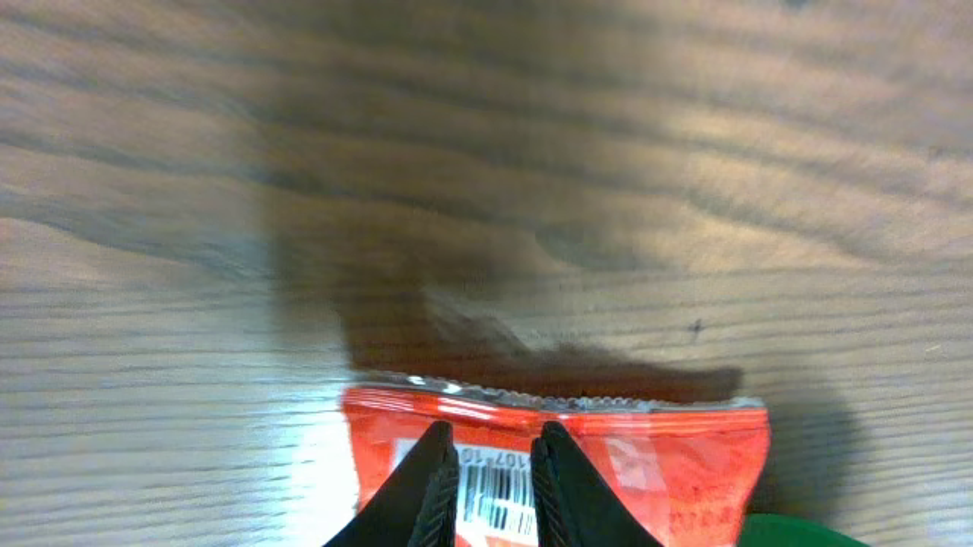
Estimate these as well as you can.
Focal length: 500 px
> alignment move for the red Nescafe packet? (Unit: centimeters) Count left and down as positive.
-4.7, 2.2
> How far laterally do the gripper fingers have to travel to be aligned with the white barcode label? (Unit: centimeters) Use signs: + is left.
-0.2
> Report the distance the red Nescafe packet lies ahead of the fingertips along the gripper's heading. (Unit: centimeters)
2.0
